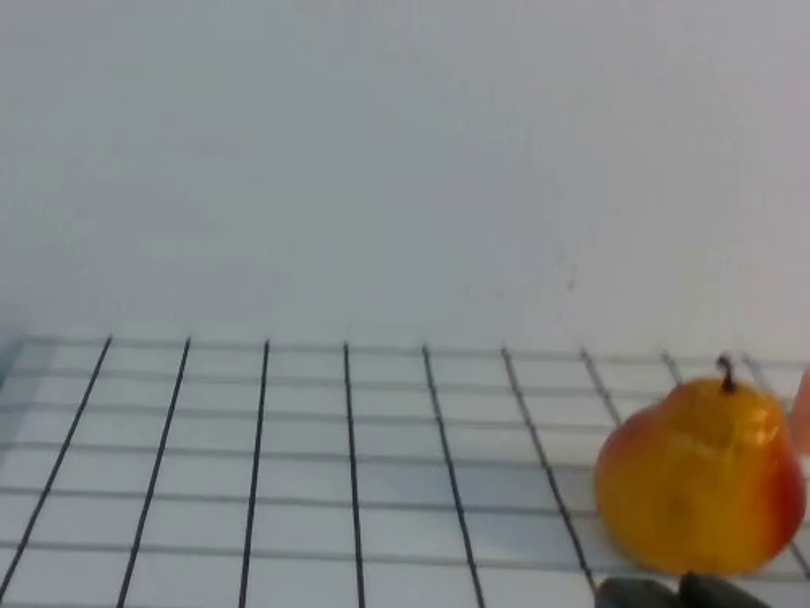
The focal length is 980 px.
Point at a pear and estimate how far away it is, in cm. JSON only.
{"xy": [700, 477], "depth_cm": 36.2}
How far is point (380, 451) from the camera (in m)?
0.448
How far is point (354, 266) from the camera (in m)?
0.512
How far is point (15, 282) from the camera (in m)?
0.518
